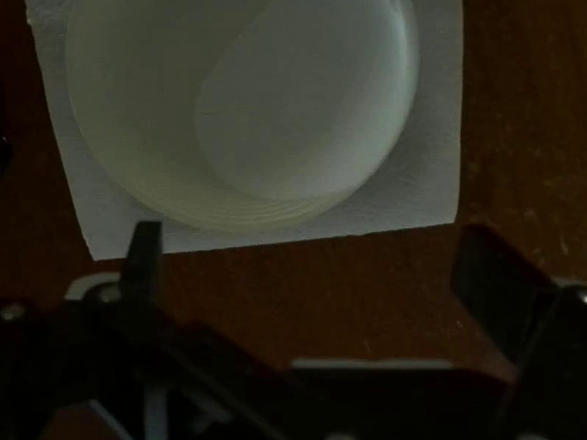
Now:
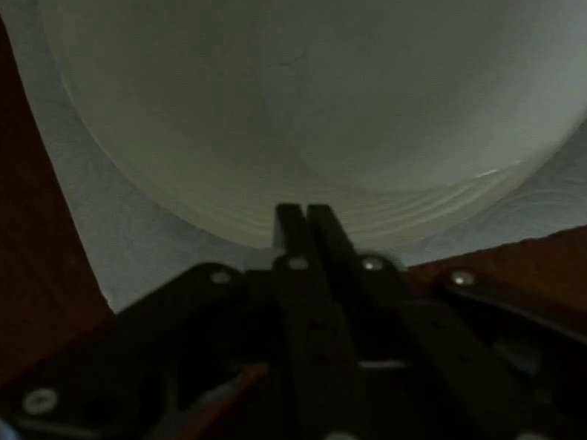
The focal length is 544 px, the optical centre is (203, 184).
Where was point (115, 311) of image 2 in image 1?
[89, 248]
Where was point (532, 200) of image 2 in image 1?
[353, 212]
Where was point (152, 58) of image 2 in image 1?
[129, 101]
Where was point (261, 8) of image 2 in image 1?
[198, 80]
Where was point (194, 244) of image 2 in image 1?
[145, 213]
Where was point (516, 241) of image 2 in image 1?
[342, 235]
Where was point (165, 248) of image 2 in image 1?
[126, 213]
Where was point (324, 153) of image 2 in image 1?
[229, 169]
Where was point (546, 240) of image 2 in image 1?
[361, 237]
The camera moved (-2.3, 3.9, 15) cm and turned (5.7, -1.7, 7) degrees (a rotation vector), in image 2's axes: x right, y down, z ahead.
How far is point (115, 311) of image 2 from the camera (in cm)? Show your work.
In image 1: (89, 248)
Lens distortion: small
Corrected for the turn = (89, 248) rotated by (-5.7, 1.7, -7) degrees = (116, 316)
Disparity in y = 316 - 311 = 5 px, too small to triangulate
Depth ≈ 28.5 cm
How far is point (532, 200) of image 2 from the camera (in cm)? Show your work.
In image 1: (353, 212)
Lens distortion: small
Corrected for the turn = (353, 212) rotated by (-5.7, 1.7, -7) degrees = (378, 247)
Disparity in x = 378 - 532 = -154 px
Pixels from centre = 378 - 203 = 175 px
Depth = (focal length * move right - pixels from centre * move ahead) / disparity = (544 * (-2.3) - 175 * 15) / (-154) = (-1251.2 - 2625) / (-154) = -3876.2 / (-154) = 25.2 cm
